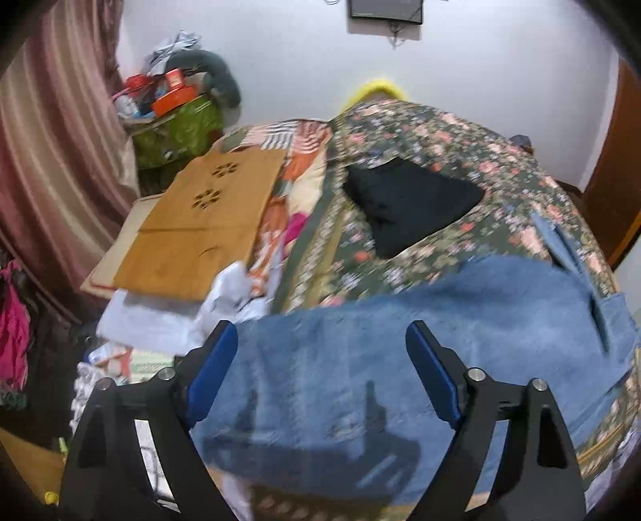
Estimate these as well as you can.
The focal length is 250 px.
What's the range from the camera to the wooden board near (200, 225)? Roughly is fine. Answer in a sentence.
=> The photo places the wooden board near (200, 225) at a depth of 19 inches.
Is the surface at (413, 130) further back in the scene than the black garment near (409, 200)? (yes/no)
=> yes
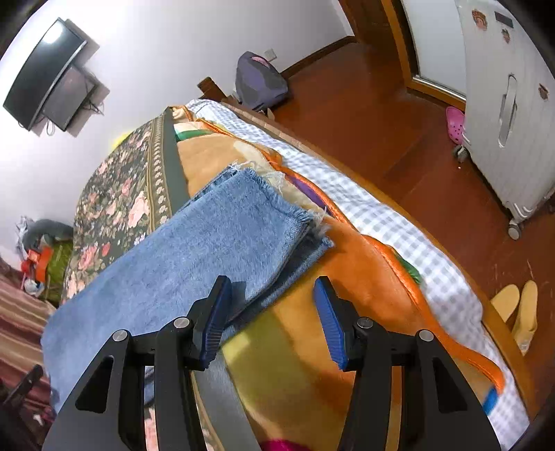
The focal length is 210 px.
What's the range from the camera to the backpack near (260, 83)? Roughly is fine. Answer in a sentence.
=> The photo places the backpack near (260, 83) at a depth of 45 inches.
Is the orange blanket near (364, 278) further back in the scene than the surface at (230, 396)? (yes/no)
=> yes
